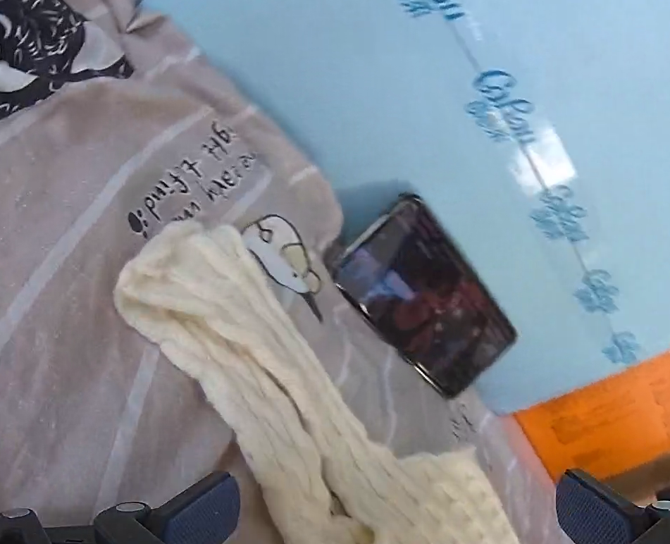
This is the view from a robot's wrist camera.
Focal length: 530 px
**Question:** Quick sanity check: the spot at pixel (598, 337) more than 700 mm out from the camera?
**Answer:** no

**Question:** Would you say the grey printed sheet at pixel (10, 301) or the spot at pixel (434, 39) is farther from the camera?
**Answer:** spot at pixel (434, 39)

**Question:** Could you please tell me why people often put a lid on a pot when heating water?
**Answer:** A lid keeps heat in, so the water warms up faster.

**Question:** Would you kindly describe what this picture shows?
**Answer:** A cream knitted item and a dark-screened phone lie on greyish fabric printed with writing and drawings, beside a light blue surface with blue lettering and an orange item, with parts of a gripper at the bottom edge.

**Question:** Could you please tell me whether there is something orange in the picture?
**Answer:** Yes, there is.

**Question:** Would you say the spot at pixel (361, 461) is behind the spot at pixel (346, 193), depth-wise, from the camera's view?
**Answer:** no

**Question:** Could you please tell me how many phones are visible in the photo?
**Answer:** There is one phone visible.

